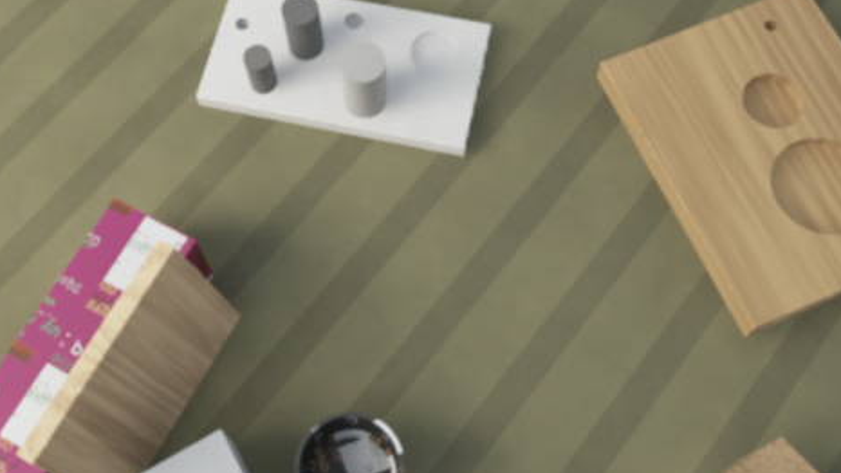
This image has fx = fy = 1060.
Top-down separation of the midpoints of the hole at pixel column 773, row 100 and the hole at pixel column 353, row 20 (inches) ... 9
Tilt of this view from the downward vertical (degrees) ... 20
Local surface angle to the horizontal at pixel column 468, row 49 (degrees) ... 0
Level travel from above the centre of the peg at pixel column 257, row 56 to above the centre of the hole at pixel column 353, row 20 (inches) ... 2
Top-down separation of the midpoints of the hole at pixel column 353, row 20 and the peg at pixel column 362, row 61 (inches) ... 2
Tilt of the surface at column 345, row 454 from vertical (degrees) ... 90
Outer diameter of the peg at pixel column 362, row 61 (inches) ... 1
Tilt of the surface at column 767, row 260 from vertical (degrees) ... 90
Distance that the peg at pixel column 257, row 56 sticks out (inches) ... 1
